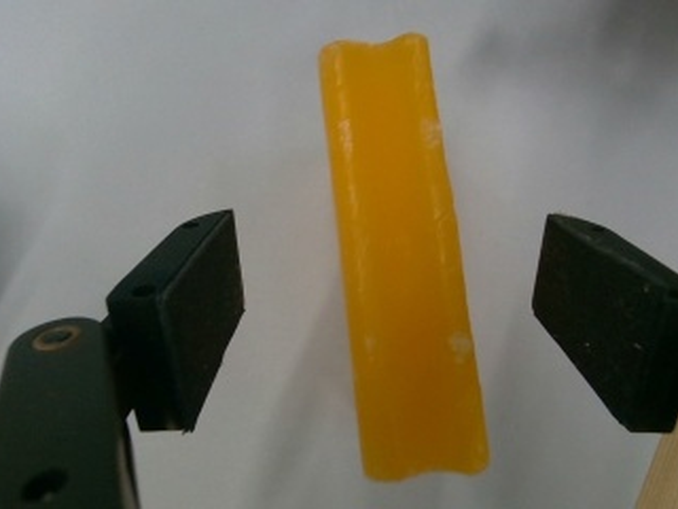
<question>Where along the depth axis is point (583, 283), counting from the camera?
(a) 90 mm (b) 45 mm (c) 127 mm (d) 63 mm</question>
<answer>a</answer>
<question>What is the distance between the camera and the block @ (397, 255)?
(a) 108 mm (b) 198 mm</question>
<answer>a</answer>
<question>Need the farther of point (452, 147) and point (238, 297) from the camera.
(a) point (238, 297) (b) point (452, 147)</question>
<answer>b</answer>
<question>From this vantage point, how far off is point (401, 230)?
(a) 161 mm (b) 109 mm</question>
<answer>b</answer>
